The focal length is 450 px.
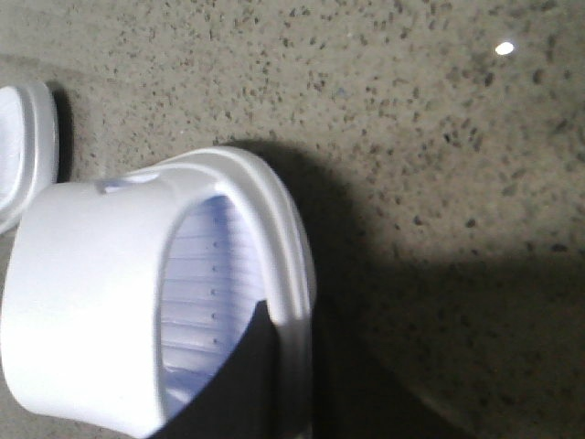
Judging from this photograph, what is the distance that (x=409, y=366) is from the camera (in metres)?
0.121

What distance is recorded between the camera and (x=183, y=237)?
0.158 meters

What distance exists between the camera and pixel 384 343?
0.413 feet

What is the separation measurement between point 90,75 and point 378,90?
200 mm

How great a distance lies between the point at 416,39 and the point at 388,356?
8.6 centimetres

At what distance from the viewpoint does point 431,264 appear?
11.6 cm

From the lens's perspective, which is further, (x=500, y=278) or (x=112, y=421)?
(x=112, y=421)

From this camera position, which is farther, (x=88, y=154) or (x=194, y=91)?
(x=88, y=154)

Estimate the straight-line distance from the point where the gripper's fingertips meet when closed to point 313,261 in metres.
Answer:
0.031

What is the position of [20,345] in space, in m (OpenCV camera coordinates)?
(-0.087, 0.043, 0.142)

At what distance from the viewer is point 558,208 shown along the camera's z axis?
0.097 meters

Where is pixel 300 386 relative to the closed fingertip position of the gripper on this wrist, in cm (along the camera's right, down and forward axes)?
(0.0, 0.7, -1.9)

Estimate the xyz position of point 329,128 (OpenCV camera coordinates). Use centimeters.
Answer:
(1.0, -2.5, 14.0)

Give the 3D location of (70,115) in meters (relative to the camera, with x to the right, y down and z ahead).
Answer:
(-0.140, -0.059, 0.281)

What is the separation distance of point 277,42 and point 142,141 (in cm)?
9.8

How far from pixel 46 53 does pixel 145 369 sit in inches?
10.91

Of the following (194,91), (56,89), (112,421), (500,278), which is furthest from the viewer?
(56,89)

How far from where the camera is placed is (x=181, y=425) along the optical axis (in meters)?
0.063

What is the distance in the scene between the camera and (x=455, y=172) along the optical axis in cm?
11.2

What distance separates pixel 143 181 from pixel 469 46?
106 millimetres

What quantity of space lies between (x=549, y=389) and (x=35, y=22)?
0.378m

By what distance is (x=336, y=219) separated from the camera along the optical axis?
0.451 feet

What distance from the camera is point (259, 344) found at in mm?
88

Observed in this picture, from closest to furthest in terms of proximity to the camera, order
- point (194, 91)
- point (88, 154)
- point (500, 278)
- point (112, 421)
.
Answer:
point (500, 278)
point (112, 421)
point (194, 91)
point (88, 154)

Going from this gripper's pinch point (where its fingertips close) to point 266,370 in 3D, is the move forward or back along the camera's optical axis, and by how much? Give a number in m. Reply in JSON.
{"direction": "back", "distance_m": 0.038}

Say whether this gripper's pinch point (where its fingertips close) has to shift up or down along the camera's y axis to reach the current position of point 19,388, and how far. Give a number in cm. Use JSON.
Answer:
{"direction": "down", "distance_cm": 2.5}
